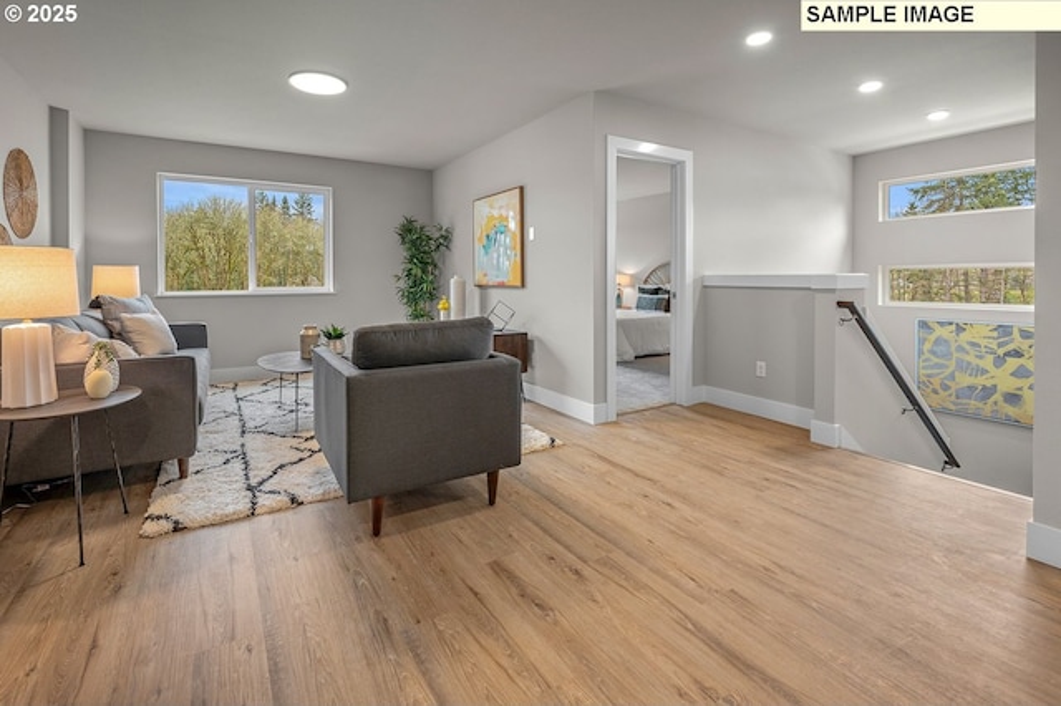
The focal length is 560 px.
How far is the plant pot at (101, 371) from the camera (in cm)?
228.4
